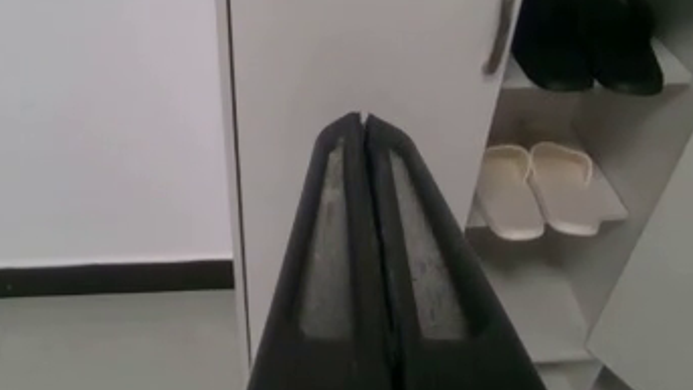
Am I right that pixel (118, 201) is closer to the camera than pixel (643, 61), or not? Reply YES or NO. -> NO
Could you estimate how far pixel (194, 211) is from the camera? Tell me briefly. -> Its depth is about 42.8 in.
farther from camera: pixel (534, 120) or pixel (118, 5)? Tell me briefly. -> Pixel (534, 120) is the farther one.
